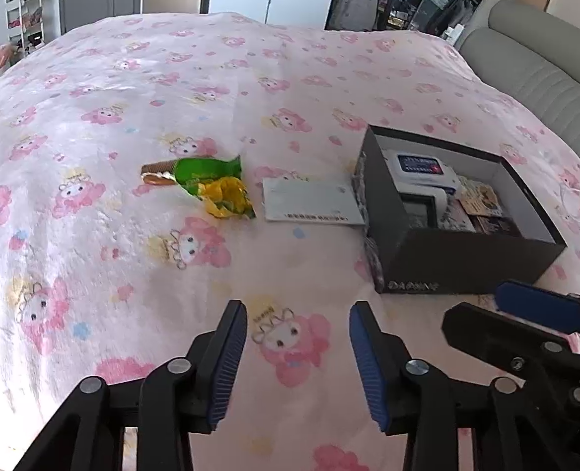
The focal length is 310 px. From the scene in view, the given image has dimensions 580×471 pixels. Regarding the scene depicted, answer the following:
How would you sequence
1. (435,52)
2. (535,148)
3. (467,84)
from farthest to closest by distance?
(435,52) > (467,84) > (535,148)

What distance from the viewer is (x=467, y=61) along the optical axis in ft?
3.508

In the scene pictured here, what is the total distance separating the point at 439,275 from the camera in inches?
13.80

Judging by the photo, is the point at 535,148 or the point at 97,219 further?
the point at 535,148

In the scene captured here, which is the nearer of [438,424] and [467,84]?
[438,424]

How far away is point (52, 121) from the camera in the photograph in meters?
0.440

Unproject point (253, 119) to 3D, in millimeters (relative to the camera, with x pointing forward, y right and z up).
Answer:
(558, -72, 223)

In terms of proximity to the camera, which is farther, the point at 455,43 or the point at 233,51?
the point at 455,43

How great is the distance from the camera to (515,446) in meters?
0.043

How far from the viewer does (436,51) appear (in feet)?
3.260

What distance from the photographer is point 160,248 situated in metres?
0.333

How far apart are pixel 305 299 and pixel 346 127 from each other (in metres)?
0.425

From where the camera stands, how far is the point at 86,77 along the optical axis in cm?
58.9

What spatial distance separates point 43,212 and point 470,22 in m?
1.759

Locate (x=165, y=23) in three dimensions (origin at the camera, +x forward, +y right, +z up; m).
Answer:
(0.897, -0.485, 0.814)

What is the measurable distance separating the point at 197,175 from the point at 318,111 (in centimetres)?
35.3

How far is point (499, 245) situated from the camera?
0.314m

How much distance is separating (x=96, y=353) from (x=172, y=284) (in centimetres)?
11.2

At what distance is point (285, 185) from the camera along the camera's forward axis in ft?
1.476

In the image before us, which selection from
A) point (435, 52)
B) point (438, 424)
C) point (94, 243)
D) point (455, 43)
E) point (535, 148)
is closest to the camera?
point (438, 424)

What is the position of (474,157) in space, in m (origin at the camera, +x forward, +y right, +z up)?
(0.487, 0.349, 0.146)

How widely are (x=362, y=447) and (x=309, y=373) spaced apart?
92mm

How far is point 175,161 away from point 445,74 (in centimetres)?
100.2
